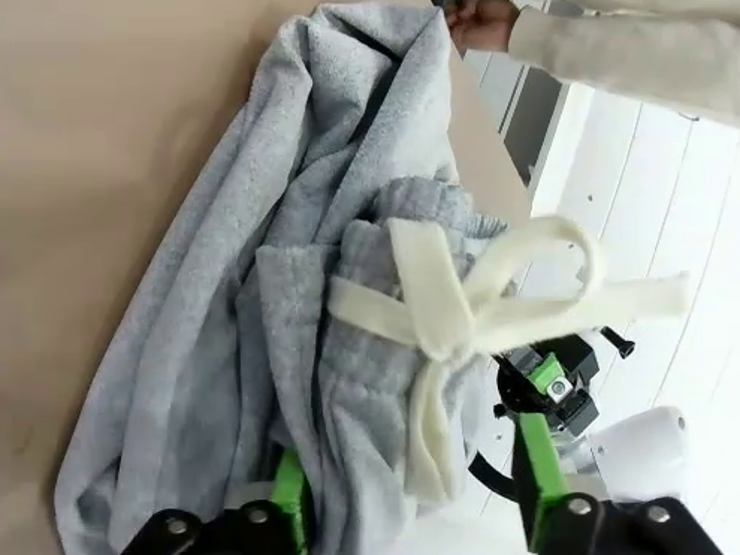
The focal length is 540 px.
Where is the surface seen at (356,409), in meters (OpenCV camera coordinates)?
(-0.003, 0.029, 0.118)

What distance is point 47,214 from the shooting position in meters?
0.100

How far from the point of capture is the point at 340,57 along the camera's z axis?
0.487 feet

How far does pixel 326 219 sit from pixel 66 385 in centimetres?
8.3

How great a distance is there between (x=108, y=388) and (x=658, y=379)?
1.765m

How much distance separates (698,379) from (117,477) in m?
1.802

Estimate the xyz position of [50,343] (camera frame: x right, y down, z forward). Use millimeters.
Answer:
(-76, 16, 112)

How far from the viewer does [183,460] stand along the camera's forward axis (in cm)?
14.3

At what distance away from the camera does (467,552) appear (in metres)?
1.748

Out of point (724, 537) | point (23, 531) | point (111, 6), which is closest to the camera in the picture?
point (111, 6)

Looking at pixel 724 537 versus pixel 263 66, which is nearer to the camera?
pixel 263 66

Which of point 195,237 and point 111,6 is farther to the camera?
point 195,237

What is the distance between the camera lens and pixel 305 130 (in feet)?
0.521

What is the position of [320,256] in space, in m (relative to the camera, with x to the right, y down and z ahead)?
(-0.012, -0.005, 0.130)

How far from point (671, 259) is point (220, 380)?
1.703 meters

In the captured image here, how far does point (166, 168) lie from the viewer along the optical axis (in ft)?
0.420

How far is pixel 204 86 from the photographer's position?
0.128 metres

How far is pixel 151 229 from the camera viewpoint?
132 mm

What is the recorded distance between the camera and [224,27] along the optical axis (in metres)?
0.125

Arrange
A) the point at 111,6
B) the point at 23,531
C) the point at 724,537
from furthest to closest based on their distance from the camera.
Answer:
1. the point at 724,537
2. the point at 23,531
3. the point at 111,6

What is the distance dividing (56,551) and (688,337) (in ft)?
5.848

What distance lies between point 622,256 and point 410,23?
1.611 metres
